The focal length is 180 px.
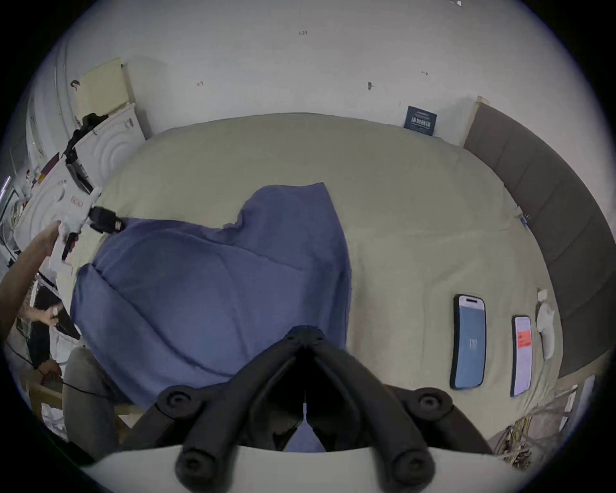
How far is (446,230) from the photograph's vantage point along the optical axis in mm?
300

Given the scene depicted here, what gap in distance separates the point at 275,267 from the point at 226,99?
44.72 inches

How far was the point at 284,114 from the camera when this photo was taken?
31.80 inches

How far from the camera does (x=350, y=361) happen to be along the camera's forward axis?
6.9 centimetres

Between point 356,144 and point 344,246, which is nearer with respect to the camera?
point 344,246

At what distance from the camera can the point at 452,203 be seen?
1.140 ft

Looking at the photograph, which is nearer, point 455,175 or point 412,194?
point 412,194

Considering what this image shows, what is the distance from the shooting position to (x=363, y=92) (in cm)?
68.4

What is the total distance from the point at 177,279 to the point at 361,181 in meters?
0.41

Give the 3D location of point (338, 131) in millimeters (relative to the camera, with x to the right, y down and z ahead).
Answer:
(117, -444, 606)

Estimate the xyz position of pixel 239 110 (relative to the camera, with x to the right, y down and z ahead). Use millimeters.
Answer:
(-413, -815, 841)

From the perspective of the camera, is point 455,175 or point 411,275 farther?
point 455,175

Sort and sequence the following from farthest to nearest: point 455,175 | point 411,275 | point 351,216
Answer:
point 455,175
point 351,216
point 411,275

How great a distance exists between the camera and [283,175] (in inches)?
15.73

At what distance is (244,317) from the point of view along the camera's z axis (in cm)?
21.8

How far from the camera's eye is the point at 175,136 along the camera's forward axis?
743 mm

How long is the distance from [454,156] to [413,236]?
59.4cm

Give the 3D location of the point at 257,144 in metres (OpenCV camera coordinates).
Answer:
(-0.164, -0.332, 0.520)

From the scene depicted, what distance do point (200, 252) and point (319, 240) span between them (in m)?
0.20

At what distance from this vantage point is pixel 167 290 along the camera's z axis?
235mm

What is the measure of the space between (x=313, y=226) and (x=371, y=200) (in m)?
0.14

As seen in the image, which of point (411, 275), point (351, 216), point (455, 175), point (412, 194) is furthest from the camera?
point (455, 175)

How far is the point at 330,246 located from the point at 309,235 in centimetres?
3.8
